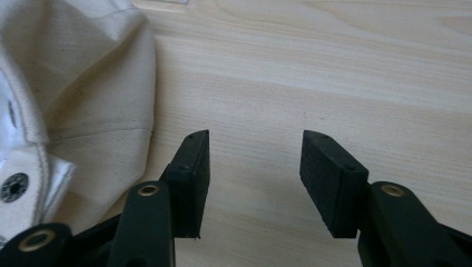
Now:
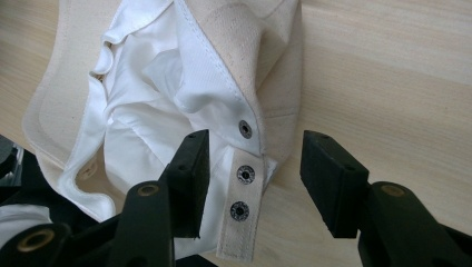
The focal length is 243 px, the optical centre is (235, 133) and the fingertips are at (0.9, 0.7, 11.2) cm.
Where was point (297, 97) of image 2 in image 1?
[147, 111]
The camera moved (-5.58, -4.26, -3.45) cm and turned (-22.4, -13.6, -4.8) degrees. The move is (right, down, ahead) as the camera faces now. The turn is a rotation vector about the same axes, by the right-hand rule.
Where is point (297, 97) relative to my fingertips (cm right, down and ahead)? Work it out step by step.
Same point in image 1: (147, 111)
Lens distortion: small
With the camera's turn undone = (147, 111) rotated by (22.4, 13.6, 4.8) degrees = (208, 5)
Disparity in y = 5 - 97 = -92 px
Pixels from centre = 5 - 133 = -128 px
Depth = (focal length * move down - pixels from centre * move ahead) / disparity = (243 * (-4.26) - (-128) * (-3.45)) / (-92) = (-1035.18 - 441.6) / (-92) = -1476.78 / (-92) = 16.1 cm
Right of the camera = (x - centre x) * depth / focal length = (297 - 235) * 16.1 / 243 = 4.1 cm
Down from the camera = (y - centre y) * depth / focal length = (97 - 133) * 16.1 / 243 = -2.4 cm
From the fingertips = (right, down, depth) - fingertips = (4.1, -2.4, 16.1) - (0.9, 0.7, 11.2) = (3.2, -3.1, 4.9) cm
Would the fingertips close on that exact spot? no
